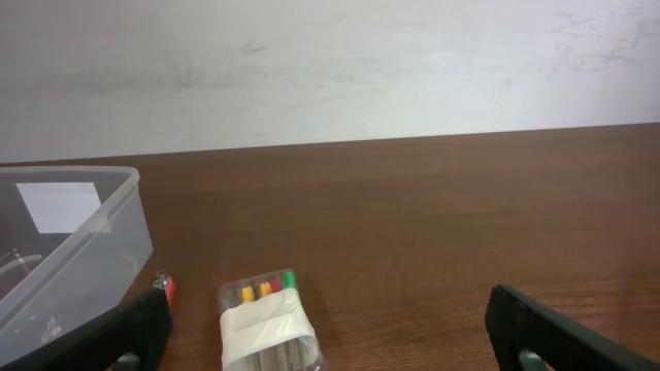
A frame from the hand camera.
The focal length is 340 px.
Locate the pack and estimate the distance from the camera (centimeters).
(266, 319), 25 cm

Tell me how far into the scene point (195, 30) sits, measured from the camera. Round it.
52 cm

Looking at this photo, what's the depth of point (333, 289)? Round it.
32 cm

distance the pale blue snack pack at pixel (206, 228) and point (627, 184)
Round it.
I can't tell, because I don't see any pale blue snack pack.

